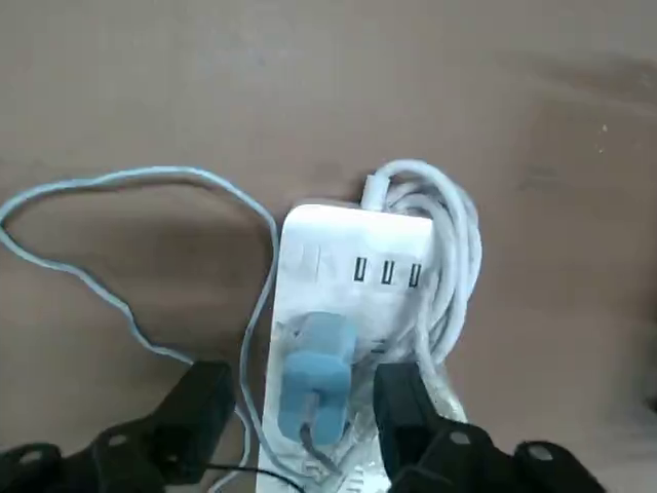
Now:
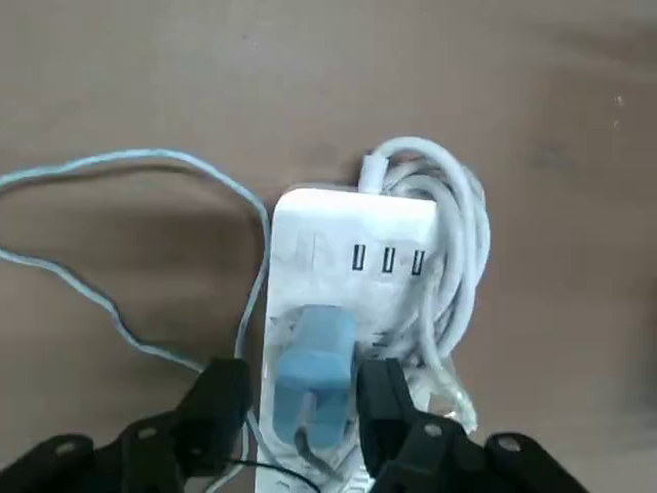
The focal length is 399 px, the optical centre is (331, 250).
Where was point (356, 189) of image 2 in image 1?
[359, 206]
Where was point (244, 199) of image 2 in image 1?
[256, 213]
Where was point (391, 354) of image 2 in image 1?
[388, 360]
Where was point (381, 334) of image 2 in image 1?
[379, 341]
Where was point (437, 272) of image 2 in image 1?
[433, 285]
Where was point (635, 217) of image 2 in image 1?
[620, 237]
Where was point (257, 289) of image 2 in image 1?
[264, 296]
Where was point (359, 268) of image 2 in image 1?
[360, 279]
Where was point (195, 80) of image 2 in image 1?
[214, 103]
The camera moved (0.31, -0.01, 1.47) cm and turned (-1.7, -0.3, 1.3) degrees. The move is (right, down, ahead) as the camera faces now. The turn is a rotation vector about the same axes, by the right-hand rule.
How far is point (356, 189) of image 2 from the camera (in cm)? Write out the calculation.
In image 1: (359, 206)
Lens distortion: small
Corrected for the turn = (359, 206) rotated by (1.7, 0.3, -1.3) degrees = (360, 193)
Parallax in x = 360 - 356 = 4 px, too small to triangulate
Depth ≈ 19.4 cm
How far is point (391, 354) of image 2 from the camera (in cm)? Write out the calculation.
In image 1: (388, 360)
Lens distortion: small
Corrected for the turn = (388, 360) rotated by (1.7, 0.3, -1.3) degrees = (392, 346)
Parallax in y = 346 - 354 = -8 px, too small to triangulate
Depth ≈ 18.3 cm
